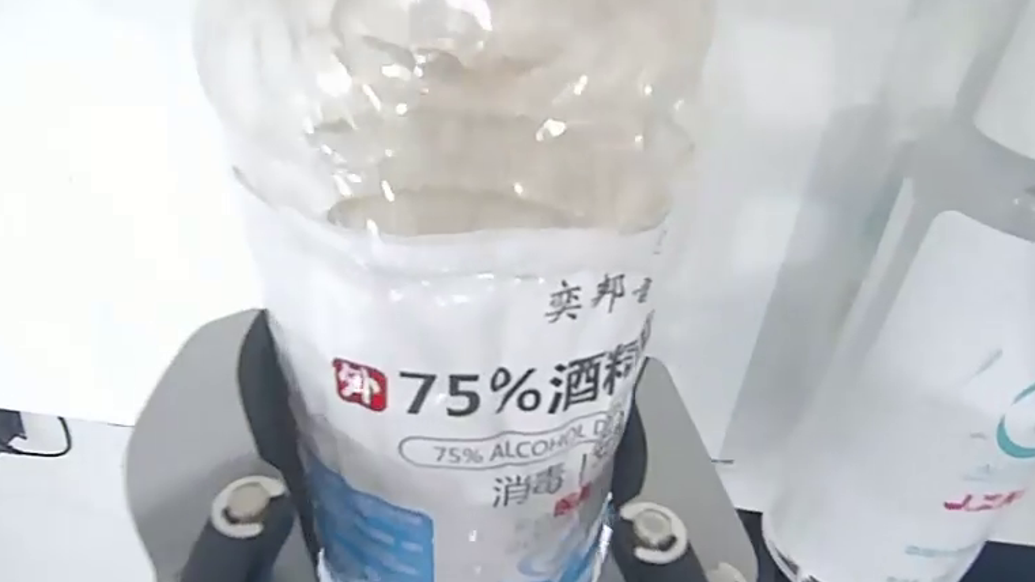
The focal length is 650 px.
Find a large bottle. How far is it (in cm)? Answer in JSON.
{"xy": [456, 40], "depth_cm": 6.6}
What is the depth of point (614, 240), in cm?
7.4
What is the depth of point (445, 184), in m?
0.069
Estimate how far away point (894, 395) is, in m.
0.104
